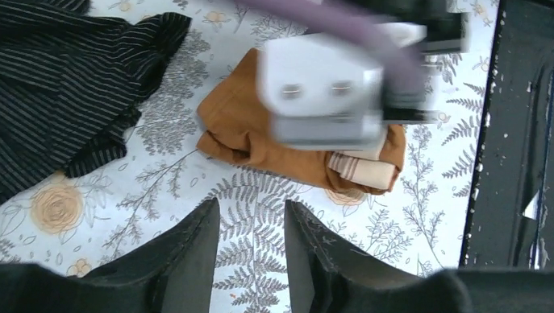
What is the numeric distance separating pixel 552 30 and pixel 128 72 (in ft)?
1.362

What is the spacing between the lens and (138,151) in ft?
0.924

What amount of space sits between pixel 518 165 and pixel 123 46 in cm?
36.7

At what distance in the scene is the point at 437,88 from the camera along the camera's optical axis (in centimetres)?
34.0

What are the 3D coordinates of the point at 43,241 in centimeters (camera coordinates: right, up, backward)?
(-18.1, -6.6, -25.5)

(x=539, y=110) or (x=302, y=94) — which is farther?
(x=539, y=110)

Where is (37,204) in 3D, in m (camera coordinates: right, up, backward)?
(-0.190, -0.038, -0.260)

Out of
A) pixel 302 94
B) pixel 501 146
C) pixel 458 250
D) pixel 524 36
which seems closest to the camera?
pixel 302 94

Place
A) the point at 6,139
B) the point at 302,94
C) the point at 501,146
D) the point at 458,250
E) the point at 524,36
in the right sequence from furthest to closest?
the point at 524,36 → the point at 501,146 → the point at 458,250 → the point at 6,139 → the point at 302,94

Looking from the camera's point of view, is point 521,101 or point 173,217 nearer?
point 173,217

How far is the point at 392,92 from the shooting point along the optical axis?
12.9 cm

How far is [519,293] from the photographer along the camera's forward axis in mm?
33

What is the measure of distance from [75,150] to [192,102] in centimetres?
10.1

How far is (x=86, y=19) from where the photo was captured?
0.906 feet

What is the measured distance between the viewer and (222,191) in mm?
286

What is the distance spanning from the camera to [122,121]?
0.897ft

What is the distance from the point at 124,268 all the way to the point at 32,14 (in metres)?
0.269

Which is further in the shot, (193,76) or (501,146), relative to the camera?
(501,146)

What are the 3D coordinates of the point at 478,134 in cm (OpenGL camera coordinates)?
(18.9, 2.0, -33.7)

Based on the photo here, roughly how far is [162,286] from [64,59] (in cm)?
27.1

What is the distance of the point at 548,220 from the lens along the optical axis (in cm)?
32.4

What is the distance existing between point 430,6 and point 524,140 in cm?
23.4

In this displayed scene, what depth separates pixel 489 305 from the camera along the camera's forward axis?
0.032 metres
